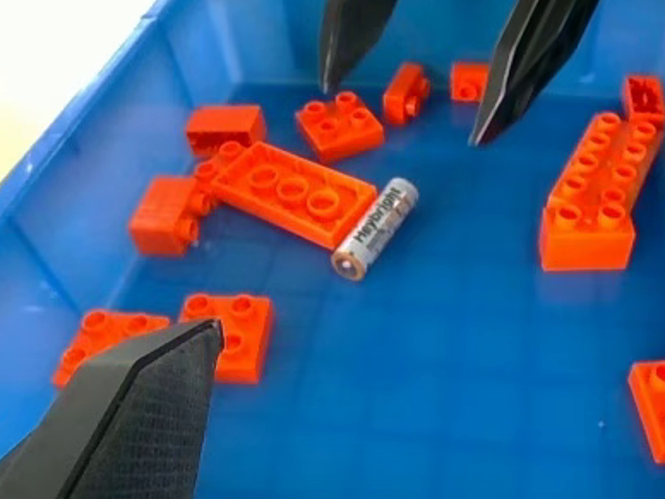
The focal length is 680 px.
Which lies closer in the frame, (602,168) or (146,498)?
(146,498)

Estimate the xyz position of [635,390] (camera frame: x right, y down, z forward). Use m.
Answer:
(0.091, 0.042, 0.194)

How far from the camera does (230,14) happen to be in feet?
1.08

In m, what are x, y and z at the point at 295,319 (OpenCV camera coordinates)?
(-0.012, 0.025, 0.236)

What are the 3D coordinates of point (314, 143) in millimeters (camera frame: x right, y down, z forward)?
(-7, -45, 293)

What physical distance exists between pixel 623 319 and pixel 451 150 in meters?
0.11

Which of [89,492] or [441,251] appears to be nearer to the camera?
[89,492]

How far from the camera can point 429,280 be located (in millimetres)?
241

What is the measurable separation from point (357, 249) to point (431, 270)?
0.093 ft

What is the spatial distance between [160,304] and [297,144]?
9.9 centimetres

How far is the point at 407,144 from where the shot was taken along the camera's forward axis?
11.68 inches

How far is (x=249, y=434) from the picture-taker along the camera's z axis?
208mm

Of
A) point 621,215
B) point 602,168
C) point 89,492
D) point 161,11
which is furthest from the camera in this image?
point 161,11

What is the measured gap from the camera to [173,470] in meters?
0.08

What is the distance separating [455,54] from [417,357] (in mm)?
160

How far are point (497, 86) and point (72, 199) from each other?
0.472 feet

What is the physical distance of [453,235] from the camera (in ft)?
0.83

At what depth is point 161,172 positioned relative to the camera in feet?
0.94

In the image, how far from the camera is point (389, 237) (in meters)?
0.25

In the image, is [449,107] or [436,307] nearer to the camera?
[436,307]

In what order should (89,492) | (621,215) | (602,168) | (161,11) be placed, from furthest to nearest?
(161,11) → (602,168) → (621,215) → (89,492)

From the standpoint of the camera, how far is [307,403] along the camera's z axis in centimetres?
21.3
